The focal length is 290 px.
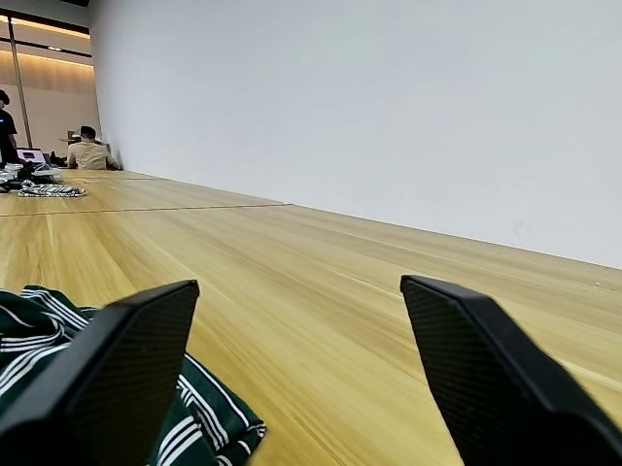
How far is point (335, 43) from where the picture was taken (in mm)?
727

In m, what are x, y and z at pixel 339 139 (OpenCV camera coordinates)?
(0.080, -0.298, 0.784)

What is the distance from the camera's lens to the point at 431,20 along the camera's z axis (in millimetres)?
570

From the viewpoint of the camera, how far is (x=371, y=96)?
0.69 metres

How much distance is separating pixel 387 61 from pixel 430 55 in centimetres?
9.7

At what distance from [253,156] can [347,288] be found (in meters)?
0.80

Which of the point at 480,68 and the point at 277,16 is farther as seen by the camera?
the point at 277,16

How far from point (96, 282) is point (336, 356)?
0.31m

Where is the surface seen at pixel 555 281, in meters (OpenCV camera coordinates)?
(0.347, 0.042, 0.416)

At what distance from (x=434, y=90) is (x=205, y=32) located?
91.5 centimetres

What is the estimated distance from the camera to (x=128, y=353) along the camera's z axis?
0.209 feet

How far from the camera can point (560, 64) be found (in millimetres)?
448

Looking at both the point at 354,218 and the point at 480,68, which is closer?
the point at 480,68

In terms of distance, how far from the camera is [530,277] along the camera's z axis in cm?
43.0

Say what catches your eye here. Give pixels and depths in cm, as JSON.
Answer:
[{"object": "T-shirt", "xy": [209, 421], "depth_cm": 17.0}]

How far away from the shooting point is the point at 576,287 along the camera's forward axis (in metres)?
0.40

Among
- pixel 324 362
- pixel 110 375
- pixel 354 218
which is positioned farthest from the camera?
pixel 354 218

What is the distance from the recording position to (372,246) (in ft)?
1.84
